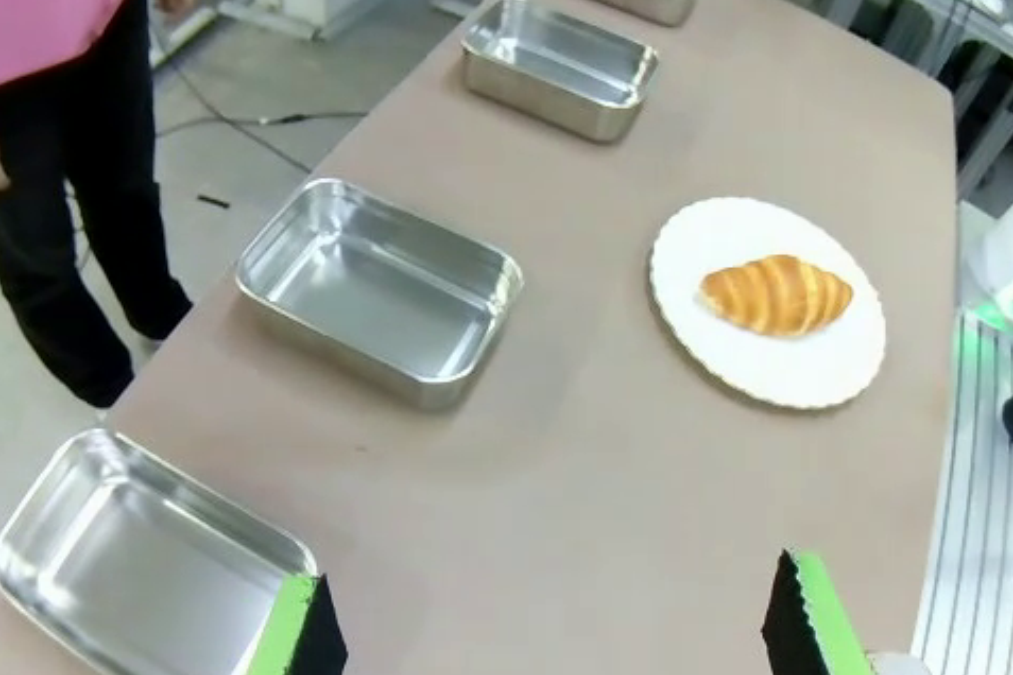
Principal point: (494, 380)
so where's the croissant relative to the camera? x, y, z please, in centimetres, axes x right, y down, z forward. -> (23.3, -6.9, 59.9)
